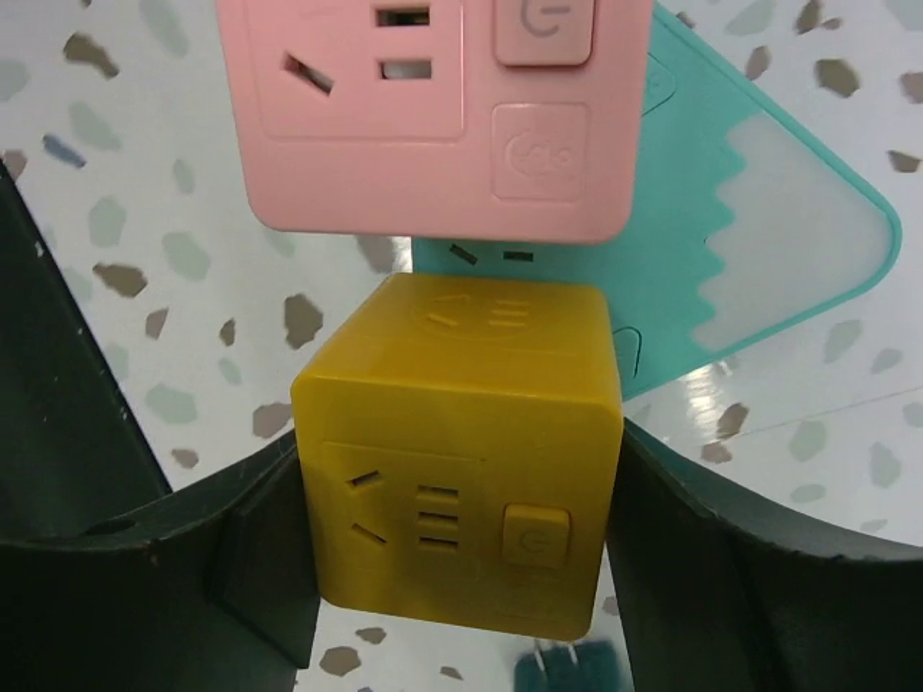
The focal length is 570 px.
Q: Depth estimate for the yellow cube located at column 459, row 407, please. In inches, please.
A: It's 3.8 in away.
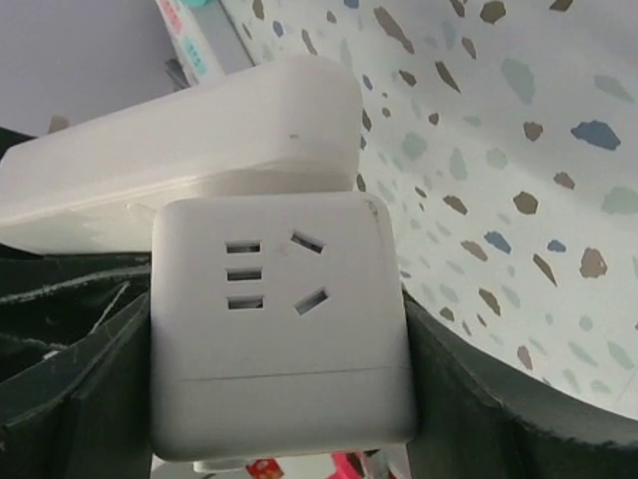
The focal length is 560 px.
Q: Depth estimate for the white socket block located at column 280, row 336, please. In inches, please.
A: It's 4.5 in away.
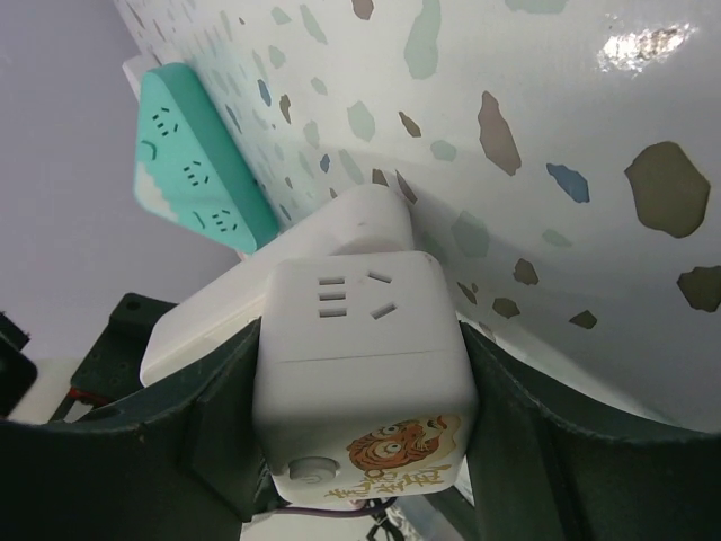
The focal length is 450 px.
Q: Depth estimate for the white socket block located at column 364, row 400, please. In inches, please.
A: It's 4.1 in away.
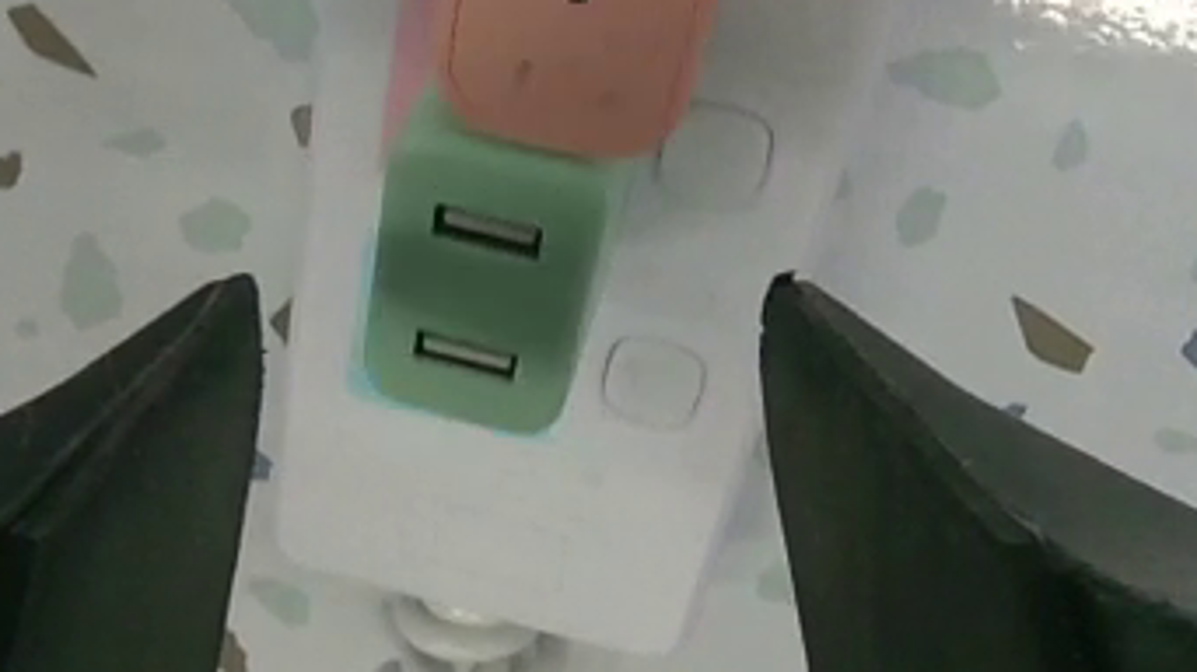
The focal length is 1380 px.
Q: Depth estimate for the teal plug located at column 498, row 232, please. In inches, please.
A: It's 6.2 in away.
